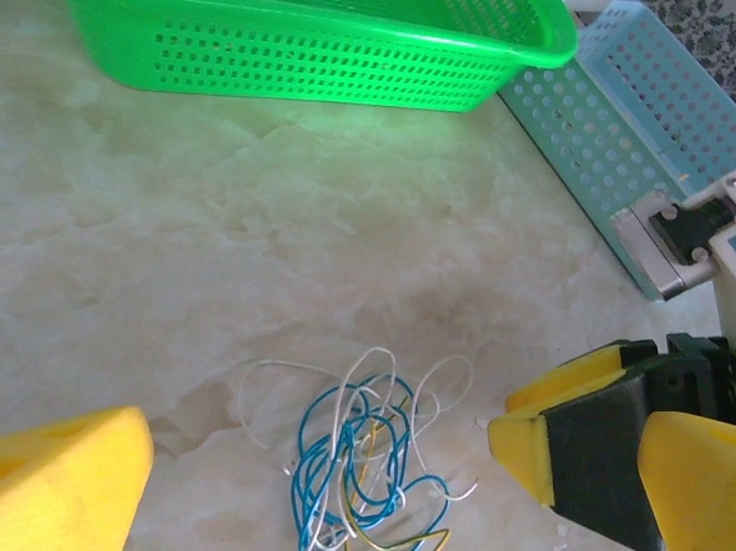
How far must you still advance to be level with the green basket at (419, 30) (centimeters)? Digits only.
24.8
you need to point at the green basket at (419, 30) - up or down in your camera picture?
up
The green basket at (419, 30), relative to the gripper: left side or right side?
right
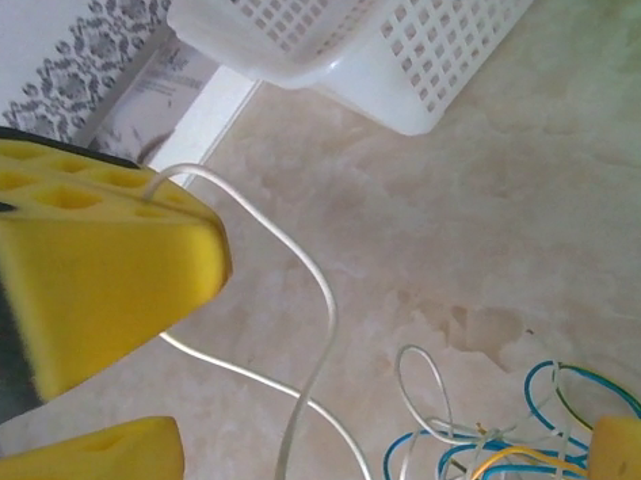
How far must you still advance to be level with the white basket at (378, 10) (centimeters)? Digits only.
19.5
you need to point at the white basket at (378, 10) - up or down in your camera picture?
up
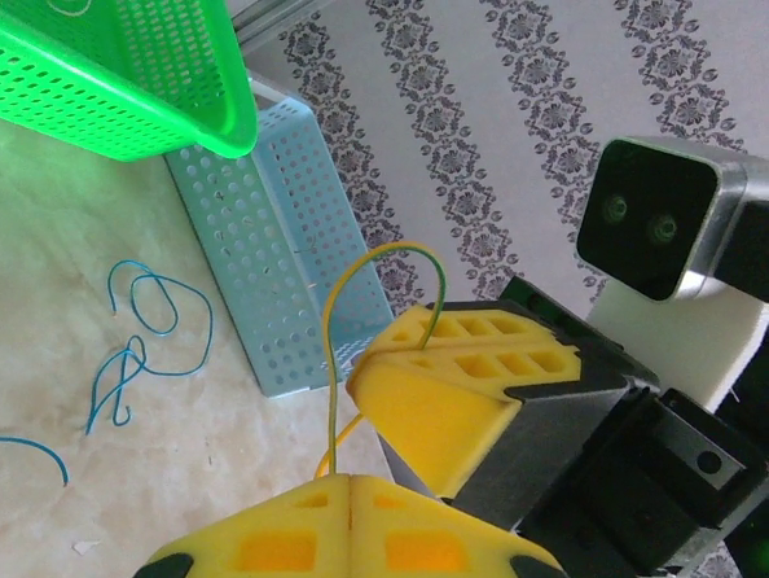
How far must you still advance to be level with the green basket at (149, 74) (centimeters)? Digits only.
38.0
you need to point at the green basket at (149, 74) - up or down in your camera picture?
up
